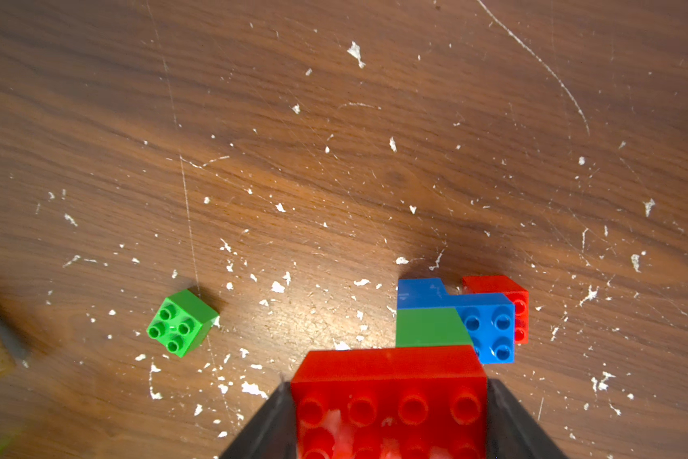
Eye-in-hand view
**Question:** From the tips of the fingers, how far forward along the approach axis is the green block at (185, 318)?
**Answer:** 8.9 centimetres

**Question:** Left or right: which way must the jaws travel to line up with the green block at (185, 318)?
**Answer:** left

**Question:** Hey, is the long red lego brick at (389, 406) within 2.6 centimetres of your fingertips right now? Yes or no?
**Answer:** yes

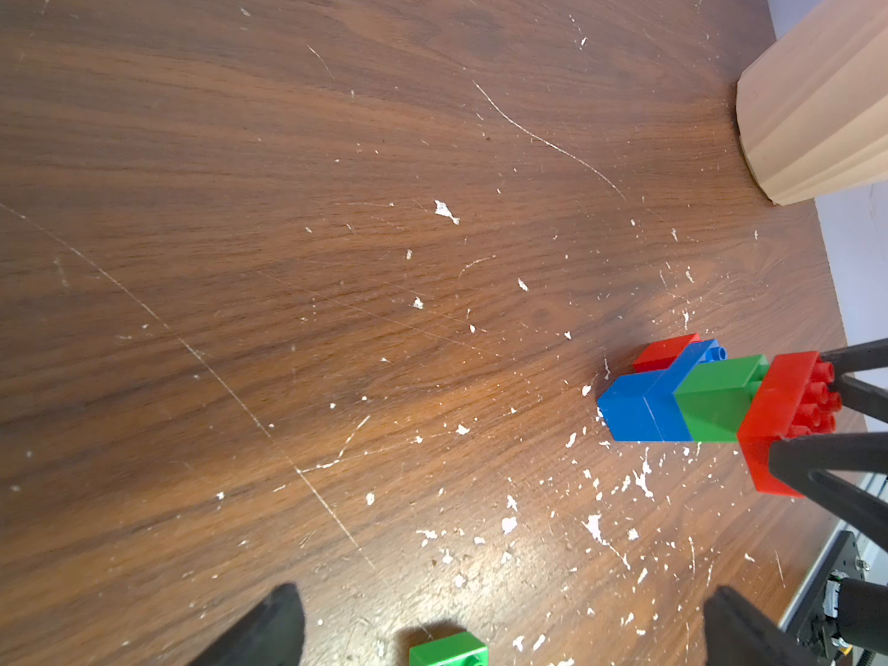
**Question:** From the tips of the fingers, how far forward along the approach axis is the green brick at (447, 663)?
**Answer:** 4.0 centimetres

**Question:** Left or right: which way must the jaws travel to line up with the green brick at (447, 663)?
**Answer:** left

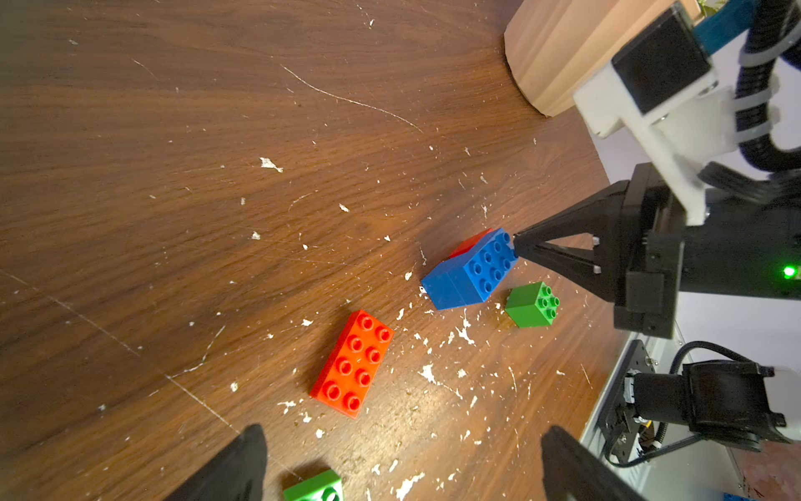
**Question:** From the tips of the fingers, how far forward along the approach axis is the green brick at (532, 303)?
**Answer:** 17.6 centimetres

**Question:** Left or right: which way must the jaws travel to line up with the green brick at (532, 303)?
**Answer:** right

